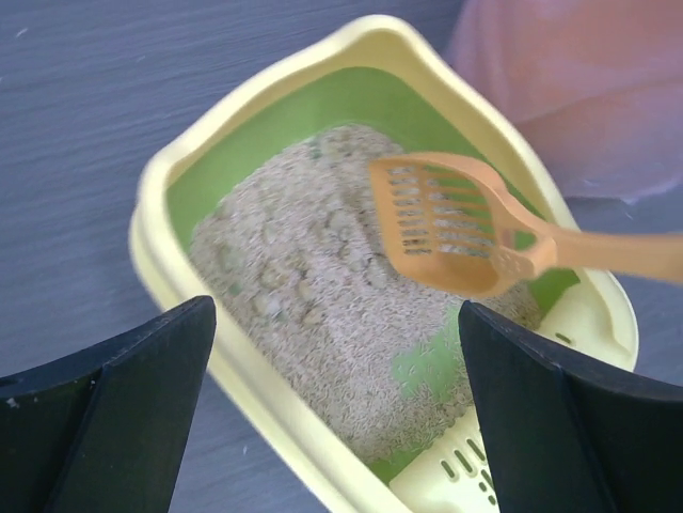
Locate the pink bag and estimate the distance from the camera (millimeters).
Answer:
(598,86), 289 millimeters

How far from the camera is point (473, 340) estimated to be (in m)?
0.131

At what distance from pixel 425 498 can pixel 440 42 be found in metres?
0.460

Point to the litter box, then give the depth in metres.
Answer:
(151, 220), 0.233 metres

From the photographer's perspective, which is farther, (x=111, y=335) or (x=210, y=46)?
(x=210, y=46)

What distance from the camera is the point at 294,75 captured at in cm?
27.9

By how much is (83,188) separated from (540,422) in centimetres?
42.3

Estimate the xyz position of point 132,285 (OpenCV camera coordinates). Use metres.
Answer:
(-0.186, 0.024, 0.369)

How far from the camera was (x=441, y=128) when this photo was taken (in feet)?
1.195

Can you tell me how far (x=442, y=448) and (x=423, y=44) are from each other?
284 millimetres

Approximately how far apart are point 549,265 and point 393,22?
0.188m

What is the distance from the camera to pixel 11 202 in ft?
1.228

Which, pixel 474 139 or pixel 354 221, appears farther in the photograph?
pixel 354 221

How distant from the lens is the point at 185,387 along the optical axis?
0.119m

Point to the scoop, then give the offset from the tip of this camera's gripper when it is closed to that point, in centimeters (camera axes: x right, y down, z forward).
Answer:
(448, 220), offset (7.9, -4.4, 14.8)

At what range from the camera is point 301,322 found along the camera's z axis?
0.360 m

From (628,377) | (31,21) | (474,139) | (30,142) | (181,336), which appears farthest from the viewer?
(31,21)

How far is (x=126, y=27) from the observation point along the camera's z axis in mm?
433

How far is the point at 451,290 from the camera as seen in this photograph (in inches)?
11.94

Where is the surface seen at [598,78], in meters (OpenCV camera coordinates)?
(0.179, -0.125, 0.287)
